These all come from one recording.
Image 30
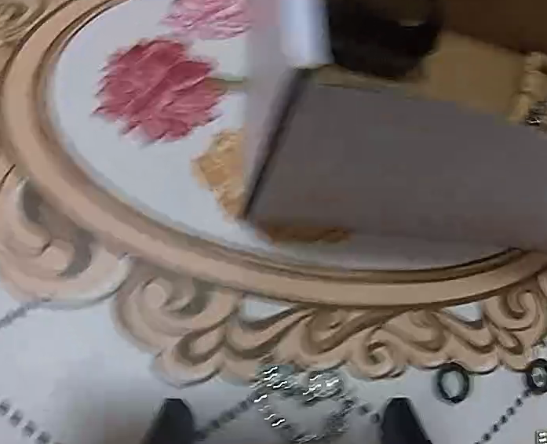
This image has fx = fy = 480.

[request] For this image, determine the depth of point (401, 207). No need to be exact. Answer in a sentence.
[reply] The depth is 140 millimeters.
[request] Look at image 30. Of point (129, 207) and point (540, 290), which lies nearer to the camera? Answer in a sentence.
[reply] Point (129, 207) is closest.
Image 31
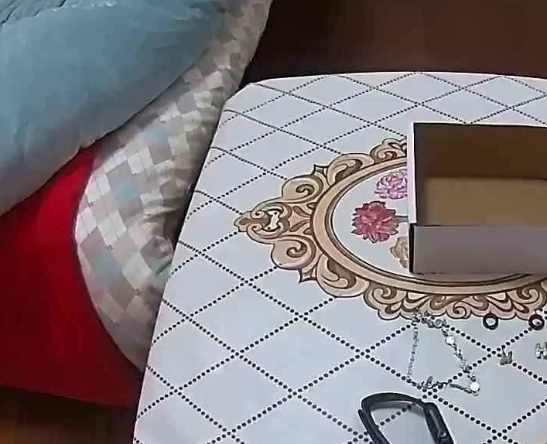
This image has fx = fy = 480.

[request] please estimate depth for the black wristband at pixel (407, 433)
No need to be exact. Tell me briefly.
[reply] 315 millimeters.
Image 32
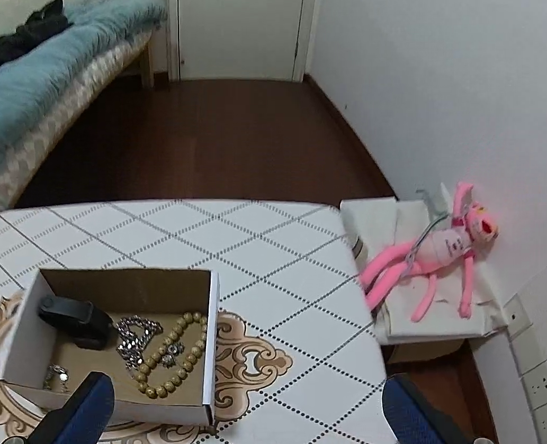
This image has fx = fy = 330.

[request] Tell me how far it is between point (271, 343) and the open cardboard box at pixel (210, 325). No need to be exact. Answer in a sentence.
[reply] The distance is about 93 millimeters.
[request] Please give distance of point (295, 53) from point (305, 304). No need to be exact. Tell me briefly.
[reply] approx 2153 millimeters
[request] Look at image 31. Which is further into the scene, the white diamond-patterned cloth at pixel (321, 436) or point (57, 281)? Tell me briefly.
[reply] Looks like point (57, 281).
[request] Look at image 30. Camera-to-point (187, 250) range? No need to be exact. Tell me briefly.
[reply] Approximately 143 millimeters.
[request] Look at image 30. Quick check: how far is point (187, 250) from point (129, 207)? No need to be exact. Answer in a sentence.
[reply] I get 23 millimeters.
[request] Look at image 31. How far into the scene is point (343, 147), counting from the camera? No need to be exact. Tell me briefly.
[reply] 507 millimeters, roughly.
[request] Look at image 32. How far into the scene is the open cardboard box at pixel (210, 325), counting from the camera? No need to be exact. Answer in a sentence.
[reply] Its depth is about 233 millimeters.
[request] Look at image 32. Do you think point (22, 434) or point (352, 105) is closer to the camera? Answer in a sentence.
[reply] It looks like point (22, 434) is nearer.
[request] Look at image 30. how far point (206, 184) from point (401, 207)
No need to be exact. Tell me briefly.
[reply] Around 61 millimeters.
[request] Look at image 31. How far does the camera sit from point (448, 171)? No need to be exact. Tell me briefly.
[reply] About 443 millimeters.
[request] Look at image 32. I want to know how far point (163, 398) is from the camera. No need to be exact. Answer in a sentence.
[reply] That's 245 millimeters.
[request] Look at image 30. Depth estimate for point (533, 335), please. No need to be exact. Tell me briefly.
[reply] Looks like 158 millimeters.
